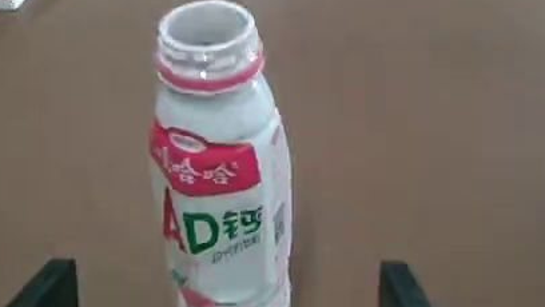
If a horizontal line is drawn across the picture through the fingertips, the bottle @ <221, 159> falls above it.
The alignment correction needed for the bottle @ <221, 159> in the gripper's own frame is 0.01 metres to the left and 0.02 metres up.
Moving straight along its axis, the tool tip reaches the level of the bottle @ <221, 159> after 0.05 metres.
